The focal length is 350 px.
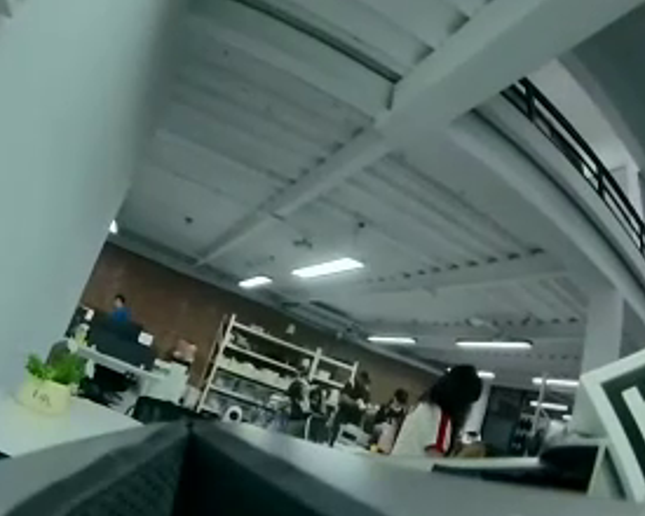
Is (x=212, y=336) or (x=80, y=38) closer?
(x=80, y=38)

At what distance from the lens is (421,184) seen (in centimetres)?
269.2

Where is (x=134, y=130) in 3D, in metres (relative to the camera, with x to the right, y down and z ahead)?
(-0.822, -0.605, 1.399)

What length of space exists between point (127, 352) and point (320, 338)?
7.640 feet

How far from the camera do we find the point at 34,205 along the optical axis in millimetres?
595

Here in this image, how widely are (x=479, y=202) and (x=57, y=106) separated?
9.038ft

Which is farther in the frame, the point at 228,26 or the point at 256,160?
the point at 256,160

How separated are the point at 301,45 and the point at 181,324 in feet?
10.991

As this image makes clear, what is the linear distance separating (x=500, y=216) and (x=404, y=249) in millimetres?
1081

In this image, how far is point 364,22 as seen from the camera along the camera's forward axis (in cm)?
154.0

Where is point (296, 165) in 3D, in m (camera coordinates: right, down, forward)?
(-0.182, -0.730, 2.790)

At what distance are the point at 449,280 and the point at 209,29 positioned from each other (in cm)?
322.7

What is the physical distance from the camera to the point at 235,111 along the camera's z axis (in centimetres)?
229.6

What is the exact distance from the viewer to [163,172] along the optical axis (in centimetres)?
309.1

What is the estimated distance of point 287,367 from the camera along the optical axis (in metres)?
4.228

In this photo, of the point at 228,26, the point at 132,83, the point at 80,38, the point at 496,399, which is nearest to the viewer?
the point at 80,38

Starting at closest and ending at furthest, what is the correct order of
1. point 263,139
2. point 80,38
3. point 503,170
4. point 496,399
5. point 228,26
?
point 80,38 < point 228,26 < point 503,170 < point 263,139 < point 496,399

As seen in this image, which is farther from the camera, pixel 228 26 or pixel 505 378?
pixel 505 378

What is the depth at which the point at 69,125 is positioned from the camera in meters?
0.623

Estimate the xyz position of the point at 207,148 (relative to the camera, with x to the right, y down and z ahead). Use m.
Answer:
(-0.913, -0.924, 2.766)

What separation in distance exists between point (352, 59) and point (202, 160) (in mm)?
1721

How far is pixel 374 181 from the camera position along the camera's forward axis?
2.791 m

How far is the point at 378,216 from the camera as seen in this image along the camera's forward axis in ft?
10.751
